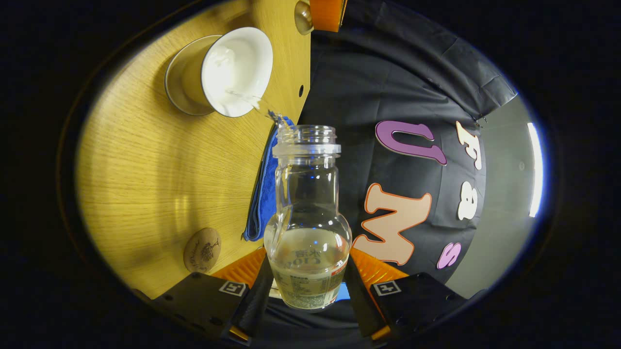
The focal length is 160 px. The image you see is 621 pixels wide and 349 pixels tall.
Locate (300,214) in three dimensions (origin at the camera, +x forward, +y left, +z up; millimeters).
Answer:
(90, 7, -24)

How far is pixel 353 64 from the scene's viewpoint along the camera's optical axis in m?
0.598

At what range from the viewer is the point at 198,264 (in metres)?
0.122

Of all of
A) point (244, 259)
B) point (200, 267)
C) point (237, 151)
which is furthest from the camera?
point (237, 151)

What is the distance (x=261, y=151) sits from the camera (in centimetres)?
28.6

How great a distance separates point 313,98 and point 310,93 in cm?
3.2

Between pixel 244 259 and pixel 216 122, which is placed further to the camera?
pixel 216 122

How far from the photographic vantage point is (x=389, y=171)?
54.2cm

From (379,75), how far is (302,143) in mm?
872

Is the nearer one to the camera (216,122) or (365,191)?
(216,122)

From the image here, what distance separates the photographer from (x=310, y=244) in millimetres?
86

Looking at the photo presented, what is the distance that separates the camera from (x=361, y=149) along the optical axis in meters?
0.563

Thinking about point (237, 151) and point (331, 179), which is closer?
point (331, 179)

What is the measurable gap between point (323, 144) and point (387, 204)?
1.759 feet

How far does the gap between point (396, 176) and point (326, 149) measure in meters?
0.556

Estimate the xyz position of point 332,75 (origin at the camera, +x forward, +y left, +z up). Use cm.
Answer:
(60.9, -10.2, 58.9)

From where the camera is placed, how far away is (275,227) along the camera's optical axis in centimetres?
9.4

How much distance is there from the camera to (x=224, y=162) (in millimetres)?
180

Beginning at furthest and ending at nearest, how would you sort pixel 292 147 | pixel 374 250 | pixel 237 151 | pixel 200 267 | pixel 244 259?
pixel 374 250, pixel 237 151, pixel 200 267, pixel 244 259, pixel 292 147

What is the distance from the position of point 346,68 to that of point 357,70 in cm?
6.1

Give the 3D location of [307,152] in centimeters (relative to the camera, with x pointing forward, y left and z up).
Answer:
(8.1, 0.2, 1.6)

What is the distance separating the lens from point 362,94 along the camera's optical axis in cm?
58.8

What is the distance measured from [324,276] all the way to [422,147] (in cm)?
70.0
